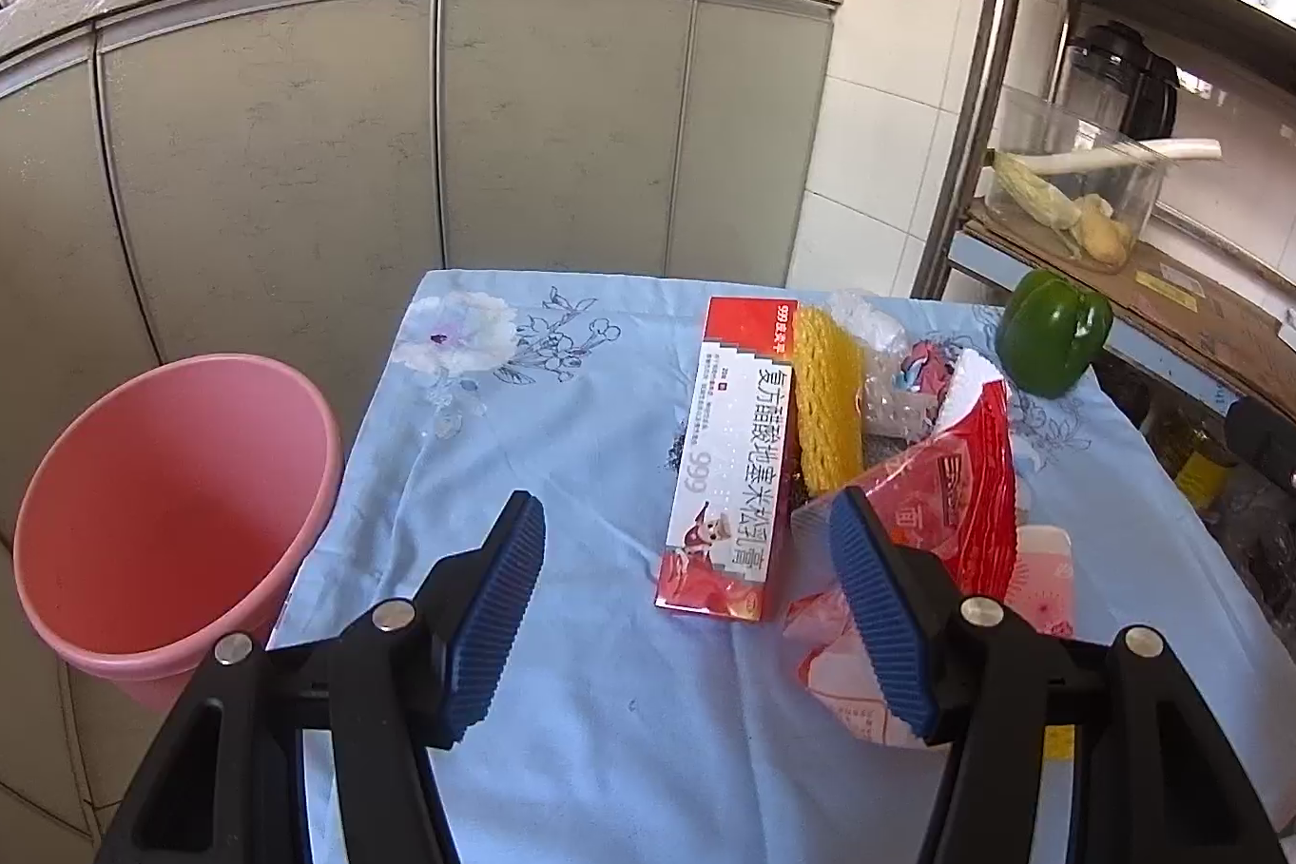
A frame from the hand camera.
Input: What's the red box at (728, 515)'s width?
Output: 0.043 metres.
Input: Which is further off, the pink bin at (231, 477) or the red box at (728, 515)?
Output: The pink bin.
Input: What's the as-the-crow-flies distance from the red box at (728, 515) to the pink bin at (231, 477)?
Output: 0.348 metres.
